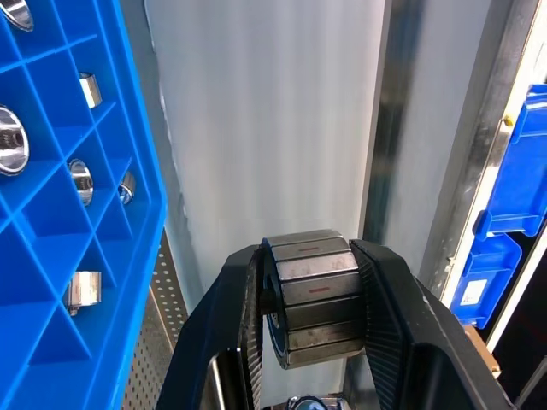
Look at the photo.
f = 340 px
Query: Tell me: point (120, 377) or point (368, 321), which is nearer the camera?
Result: Point (368, 321).
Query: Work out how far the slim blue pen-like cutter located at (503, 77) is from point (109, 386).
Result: Not visible.
